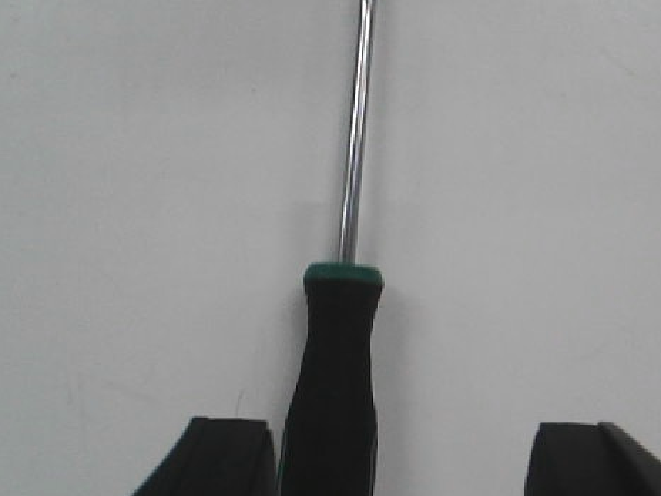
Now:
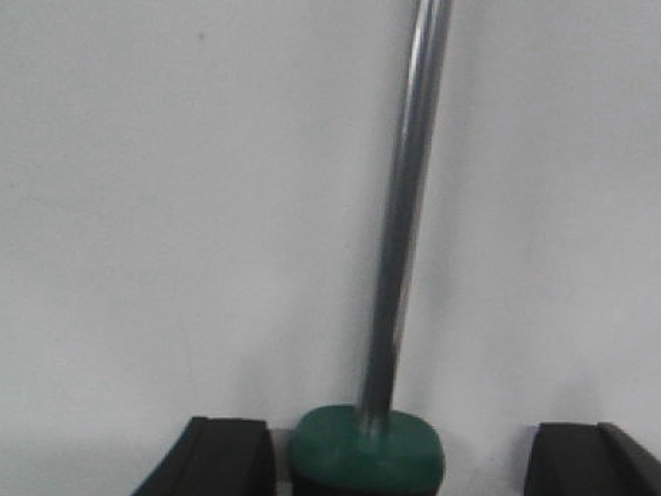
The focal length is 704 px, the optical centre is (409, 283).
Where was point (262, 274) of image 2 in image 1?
[276, 196]
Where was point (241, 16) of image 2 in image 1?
[263, 76]
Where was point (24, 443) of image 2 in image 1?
[149, 299]
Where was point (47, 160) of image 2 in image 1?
[168, 148]
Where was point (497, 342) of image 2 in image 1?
[397, 221]
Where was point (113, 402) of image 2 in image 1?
[198, 271]
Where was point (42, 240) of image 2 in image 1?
[163, 188]
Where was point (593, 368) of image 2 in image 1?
[445, 230]
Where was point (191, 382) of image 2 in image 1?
[240, 256]
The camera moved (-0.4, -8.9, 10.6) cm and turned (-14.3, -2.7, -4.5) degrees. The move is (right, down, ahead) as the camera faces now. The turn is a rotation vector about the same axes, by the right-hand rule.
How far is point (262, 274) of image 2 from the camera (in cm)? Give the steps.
Same point in image 1: (276, 196)
Lens distortion: small
With the camera's turn undone = (276, 196) rotated by (14.3, 2.7, 4.5) degrees = (317, 0)
Disparity in y = 0 − 274 = -274 px
Pixels from centre = 0 − 283 = -283 px
Depth = (focal length × move down − pixels from centre × move ahead) ÷ disparity = (704 × (-8.9) − (-283) × 10.6) ÷ (-274) = (-6265.6 − (-2999.8)) ÷ (-274) = -3265.8 ÷ (-274) = 11.9 cm
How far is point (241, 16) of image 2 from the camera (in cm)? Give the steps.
Same point in image 1: (263, 76)
Lens distortion: small
With the camera's turn undone = (263, 76) rotated by (14.3, 2.7, 4.5) degrees = (308, -143)
Disparity in y = -143 − 16 = -159 px
Pixels from centre = -143 − 283 = -426 px
Depth = (focal length × move down − pixels from centre × move ahead) ÷ disparity = (704 × (-8.9) − (-426) × 10.6) ÷ (-159) = (-6265.6 − (-4515.6)) ÷ (-159) = -1750 ÷ (-159) = 11.0 cm
